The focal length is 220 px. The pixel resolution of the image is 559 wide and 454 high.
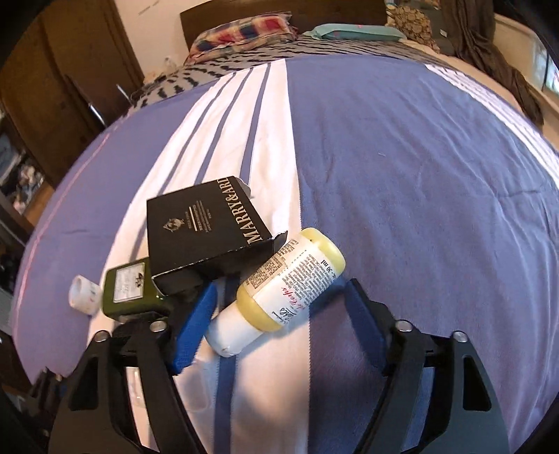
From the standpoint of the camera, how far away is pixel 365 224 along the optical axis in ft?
0.445

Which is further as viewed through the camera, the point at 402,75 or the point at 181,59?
the point at 181,59

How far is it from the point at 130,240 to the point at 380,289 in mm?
221

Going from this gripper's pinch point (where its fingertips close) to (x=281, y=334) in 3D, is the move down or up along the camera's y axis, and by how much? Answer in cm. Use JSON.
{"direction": "down", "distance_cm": 2.0}

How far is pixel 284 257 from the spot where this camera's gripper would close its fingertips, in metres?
0.038

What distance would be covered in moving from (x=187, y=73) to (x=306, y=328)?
1.254 meters

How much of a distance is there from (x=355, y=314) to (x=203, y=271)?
8.0cm

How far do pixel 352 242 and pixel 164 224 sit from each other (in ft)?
0.388

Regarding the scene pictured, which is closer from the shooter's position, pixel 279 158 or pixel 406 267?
pixel 406 267

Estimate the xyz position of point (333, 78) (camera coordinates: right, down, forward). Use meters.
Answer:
(0.102, -0.282, 0.320)

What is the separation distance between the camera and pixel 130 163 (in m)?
0.290

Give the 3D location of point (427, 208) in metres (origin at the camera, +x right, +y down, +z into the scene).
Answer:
(0.109, -0.016, 0.131)

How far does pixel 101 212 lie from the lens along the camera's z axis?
0.229m

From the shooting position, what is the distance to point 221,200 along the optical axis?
139 millimetres

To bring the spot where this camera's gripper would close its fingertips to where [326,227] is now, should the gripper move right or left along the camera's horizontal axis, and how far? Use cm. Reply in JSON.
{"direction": "right", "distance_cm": 3.0}

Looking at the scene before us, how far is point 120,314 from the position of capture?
110 mm

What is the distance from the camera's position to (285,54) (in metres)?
0.594

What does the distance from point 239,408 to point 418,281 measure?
0.123 meters

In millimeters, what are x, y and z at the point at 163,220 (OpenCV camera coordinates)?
(-73, -7, 123)

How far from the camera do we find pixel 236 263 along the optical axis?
0.385 feet

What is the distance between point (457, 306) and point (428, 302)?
0.83 inches

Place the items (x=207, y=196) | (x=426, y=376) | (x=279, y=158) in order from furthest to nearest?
(x=279, y=158), (x=207, y=196), (x=426, y=376)

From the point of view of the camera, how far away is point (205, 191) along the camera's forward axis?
0.145 m

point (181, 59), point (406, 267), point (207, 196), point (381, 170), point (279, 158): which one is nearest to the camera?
point (406, 267)

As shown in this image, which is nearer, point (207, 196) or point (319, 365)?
point (319, 365)

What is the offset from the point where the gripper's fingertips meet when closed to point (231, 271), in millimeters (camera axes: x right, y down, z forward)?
(-28, -13, -11)

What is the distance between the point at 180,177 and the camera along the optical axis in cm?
22.0
